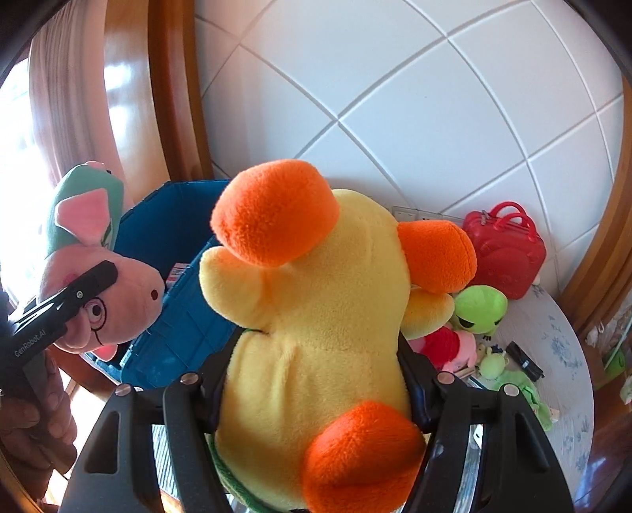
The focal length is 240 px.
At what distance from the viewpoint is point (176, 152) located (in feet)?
2.04

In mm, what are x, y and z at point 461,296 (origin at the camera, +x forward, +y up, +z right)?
(438, -65, 302)

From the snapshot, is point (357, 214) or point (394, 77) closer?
point (357, 214)

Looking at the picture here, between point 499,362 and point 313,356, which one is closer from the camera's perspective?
point 313,356

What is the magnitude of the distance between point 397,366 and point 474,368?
1.745ft

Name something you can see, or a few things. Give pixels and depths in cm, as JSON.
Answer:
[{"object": "yellow duck plush", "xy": [316, 315], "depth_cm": 8.2}, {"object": "red toy case", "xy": [505, 249], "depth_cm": 50.4}]

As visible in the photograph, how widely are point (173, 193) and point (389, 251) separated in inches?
30.26

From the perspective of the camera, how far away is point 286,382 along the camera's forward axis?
70mm

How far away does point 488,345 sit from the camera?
475 mm

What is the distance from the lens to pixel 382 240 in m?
0.09

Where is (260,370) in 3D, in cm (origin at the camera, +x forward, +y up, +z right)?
(7.4, -3.5, -1.9)

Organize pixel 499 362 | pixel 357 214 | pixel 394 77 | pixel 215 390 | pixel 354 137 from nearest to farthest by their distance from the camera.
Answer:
pixel 215 390
pixel 357 214
pixel 499 362
pixel 394 77
pixel 354 137

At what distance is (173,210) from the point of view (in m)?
0.66

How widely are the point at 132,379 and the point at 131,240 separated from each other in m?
0.47

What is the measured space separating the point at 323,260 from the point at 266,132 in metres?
0.70

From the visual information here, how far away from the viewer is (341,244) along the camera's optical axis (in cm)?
8.7

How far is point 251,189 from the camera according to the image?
0.07 meters

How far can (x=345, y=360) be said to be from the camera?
0.08 meters
